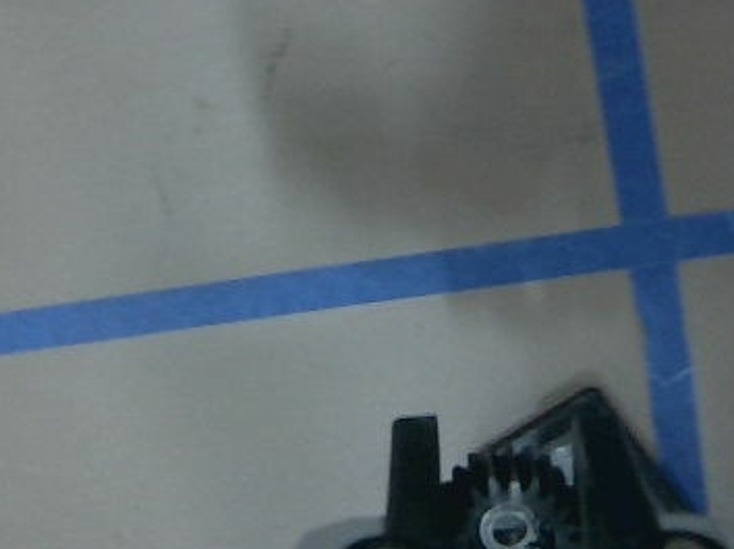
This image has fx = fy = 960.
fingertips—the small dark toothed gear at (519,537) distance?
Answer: 1.0 centimeters.
